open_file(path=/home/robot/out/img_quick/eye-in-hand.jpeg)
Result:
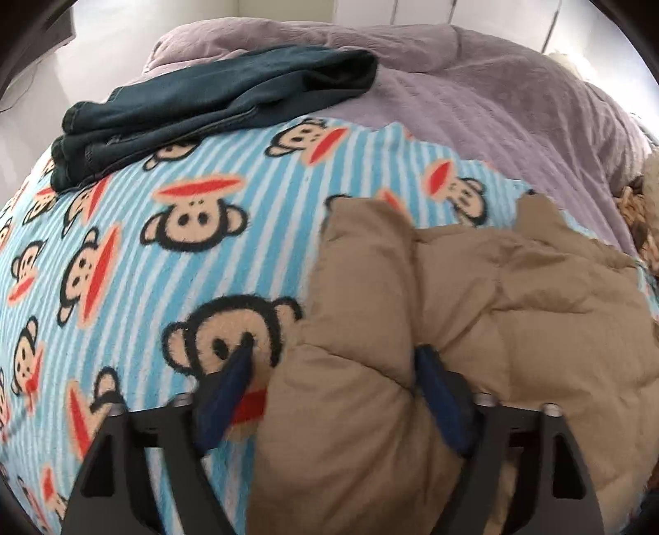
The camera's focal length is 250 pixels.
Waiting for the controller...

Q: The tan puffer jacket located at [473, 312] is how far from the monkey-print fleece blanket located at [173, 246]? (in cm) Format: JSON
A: {"estimate_cm": 17.5}
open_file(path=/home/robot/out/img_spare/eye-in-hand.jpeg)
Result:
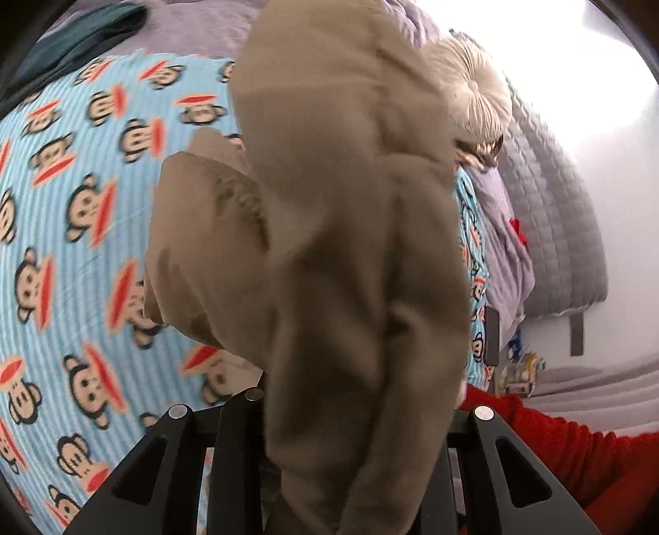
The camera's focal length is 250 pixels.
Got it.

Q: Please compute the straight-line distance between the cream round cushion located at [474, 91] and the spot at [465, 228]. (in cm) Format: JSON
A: {"estimate_cm": 44.3}
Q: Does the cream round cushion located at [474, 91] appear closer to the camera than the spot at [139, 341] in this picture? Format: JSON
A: {"estimate": false}
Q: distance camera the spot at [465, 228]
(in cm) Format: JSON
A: {"estimate_cm": 64.4}
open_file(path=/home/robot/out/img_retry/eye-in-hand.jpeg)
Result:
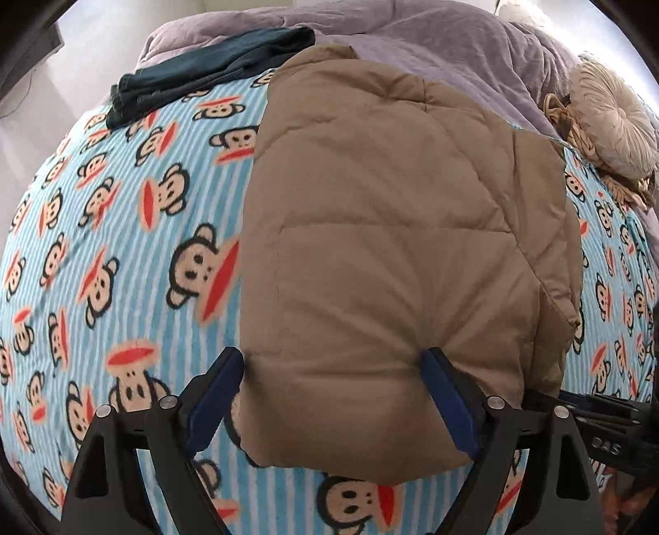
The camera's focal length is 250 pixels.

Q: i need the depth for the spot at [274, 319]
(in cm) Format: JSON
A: {"estimate_cm": 10.4}
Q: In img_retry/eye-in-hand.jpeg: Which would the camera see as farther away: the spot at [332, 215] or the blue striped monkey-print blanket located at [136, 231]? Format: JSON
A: {"estimate": "blue striped monkey-print blanket located at [136, 231]"}
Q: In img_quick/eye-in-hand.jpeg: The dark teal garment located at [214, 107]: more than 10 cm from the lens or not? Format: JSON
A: {"estimate": true}
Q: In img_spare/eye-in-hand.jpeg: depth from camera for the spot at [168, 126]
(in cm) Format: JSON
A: {"estimate_cm": 25.2}
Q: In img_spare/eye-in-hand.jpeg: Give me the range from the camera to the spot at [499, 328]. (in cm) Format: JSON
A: {"estimate_cm": 62.4}
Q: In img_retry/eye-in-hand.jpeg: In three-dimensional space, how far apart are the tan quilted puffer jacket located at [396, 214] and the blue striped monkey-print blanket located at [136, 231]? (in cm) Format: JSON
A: {"estimate_cm": 25.2}
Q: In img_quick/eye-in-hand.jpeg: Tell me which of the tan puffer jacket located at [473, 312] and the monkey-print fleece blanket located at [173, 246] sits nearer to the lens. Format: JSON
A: {"estimate": "tan puffer jacket"}
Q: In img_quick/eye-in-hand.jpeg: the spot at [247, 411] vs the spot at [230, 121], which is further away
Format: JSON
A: {"estimate": "spot at [230, 121]"}
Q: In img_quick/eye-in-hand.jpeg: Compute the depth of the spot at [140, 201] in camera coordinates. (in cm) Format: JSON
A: {"estimate_cm": 15.1}
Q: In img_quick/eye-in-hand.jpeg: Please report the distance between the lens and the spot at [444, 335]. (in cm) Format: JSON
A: {"estimate_cm": 11.1}
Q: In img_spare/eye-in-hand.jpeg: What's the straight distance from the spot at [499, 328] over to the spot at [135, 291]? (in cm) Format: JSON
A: {"estimate_cm": 82.9}
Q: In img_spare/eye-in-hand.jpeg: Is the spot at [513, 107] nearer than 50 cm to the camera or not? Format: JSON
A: {"estimate": false}
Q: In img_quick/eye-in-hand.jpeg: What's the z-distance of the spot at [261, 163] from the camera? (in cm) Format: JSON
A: {"estimate_cm": 18.5}
